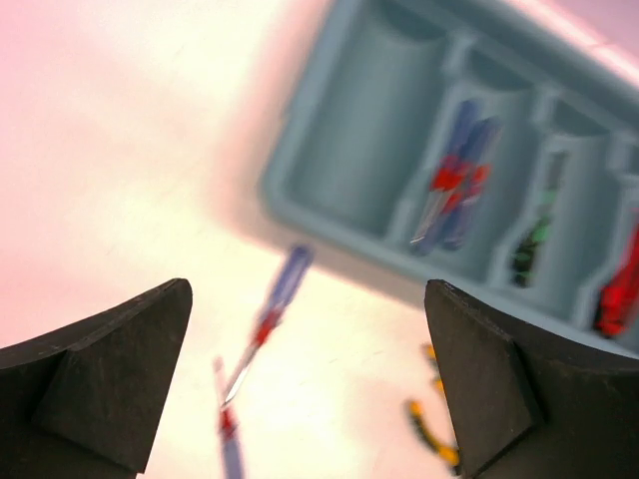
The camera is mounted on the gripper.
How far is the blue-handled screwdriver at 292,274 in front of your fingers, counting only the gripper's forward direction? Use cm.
12.8 centimetres
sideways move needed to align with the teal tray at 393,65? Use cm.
right: 7.8 centimetres
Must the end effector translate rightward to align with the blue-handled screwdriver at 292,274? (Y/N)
N
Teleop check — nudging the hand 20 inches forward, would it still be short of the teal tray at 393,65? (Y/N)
N
